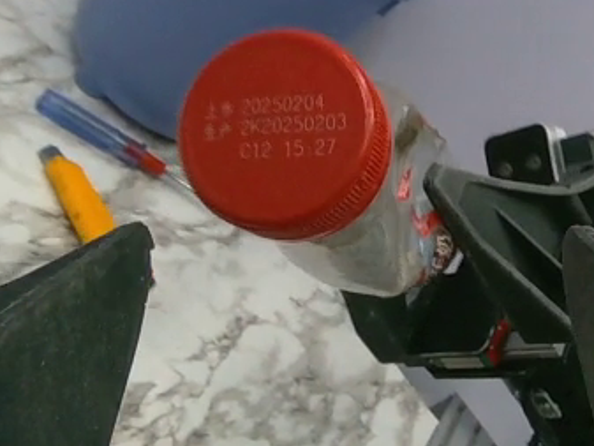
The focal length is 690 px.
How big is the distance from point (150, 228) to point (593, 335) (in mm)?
521

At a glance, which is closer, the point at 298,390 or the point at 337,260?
the point at 337,260

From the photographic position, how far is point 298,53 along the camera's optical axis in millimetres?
128

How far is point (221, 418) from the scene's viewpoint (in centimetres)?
54.6

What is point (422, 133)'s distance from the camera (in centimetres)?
22.2

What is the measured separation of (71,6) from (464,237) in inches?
24.04

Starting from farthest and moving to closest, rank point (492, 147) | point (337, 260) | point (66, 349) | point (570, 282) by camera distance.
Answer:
point (492, 147), point (337, 260), point (570, 282), point (66, 349)

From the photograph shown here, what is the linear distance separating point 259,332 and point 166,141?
211 millimetres

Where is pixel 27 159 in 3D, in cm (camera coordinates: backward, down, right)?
(-55.9, -5.0, -20.6)

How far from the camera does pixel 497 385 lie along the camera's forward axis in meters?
0.779

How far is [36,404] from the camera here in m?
0.109

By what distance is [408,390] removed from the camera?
0.752m

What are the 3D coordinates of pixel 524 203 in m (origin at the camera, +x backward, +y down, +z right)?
(-0.261, -0.007, 0.088)

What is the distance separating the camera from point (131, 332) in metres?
0.147

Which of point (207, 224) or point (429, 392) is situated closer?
point (207, 224)

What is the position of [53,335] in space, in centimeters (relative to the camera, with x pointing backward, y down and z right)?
(-11.3, 1.7, -3.7)

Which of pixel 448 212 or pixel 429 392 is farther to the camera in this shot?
pixel 429 392

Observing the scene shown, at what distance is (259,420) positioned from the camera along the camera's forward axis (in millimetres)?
573

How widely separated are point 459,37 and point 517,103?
0.092m

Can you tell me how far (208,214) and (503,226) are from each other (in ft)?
1.521

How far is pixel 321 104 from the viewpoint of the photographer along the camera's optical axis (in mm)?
125

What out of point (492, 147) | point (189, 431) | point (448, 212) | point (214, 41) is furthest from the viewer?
point (214, 41)

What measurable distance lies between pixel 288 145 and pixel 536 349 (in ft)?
0.568
